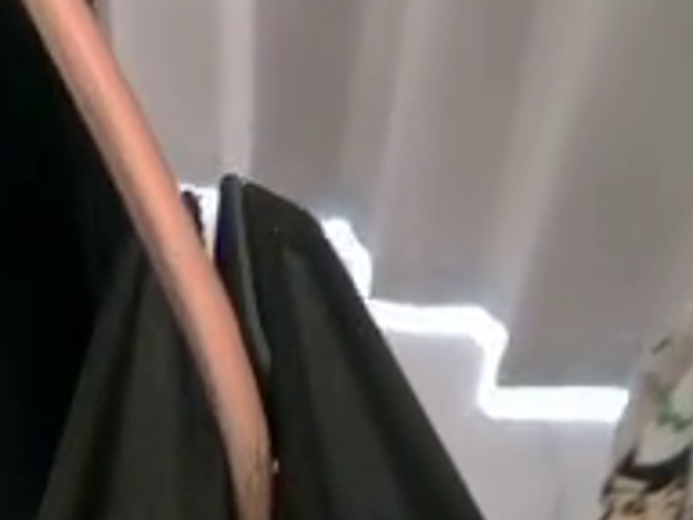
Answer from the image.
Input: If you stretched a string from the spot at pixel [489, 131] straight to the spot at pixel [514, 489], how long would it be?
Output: 412 mm.
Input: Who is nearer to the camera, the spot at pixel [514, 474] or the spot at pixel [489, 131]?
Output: The spot at pixel [489, 131].
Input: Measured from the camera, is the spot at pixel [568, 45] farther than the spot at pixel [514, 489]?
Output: No.
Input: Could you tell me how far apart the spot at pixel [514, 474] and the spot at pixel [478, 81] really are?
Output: 455 mm.
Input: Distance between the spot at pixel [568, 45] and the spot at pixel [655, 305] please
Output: 277 mm.
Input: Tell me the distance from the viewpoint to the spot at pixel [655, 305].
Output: 1163 mm.
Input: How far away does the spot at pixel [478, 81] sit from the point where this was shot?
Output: 1117 mm.
